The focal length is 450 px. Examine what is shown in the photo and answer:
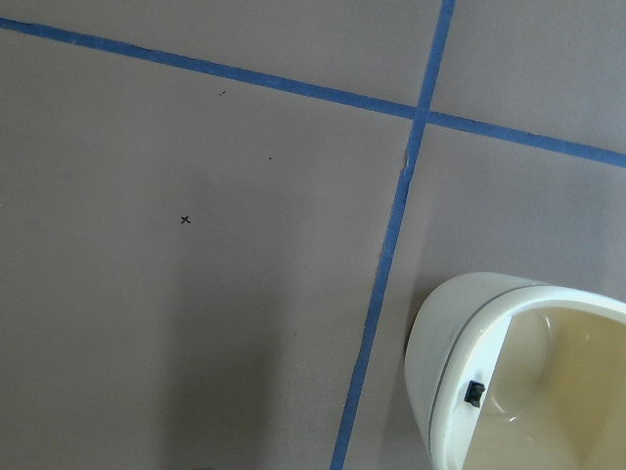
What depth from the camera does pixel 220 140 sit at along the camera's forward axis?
1.203 ft

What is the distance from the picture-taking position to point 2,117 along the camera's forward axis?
37.2 centimetres

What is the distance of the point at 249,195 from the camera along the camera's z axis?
0.367 m

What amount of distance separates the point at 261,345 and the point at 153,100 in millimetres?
218

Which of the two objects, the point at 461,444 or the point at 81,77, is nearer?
the point at 461,444

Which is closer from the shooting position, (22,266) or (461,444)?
(461,444)

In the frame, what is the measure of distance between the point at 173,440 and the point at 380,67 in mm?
348

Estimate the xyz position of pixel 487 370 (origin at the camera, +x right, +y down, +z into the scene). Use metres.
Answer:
(0.091, 0.072, 0.237)

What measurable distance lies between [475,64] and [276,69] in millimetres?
159

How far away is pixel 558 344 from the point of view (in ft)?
1.165

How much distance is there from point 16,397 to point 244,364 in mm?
195

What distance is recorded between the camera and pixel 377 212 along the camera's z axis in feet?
1.195

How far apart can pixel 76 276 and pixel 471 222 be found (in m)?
0.326

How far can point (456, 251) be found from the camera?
363 millimetres

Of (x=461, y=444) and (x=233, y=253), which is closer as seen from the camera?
(x=461, y=444)

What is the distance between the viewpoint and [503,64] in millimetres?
358

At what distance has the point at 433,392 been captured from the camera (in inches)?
9.59

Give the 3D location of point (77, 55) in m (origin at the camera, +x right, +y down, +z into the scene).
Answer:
(-0.193, -0.146, 0.369)

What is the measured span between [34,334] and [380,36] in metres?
0.374

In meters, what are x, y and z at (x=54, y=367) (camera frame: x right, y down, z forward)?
(-0.217, 0.112, 0.376)

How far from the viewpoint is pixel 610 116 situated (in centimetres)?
35.7
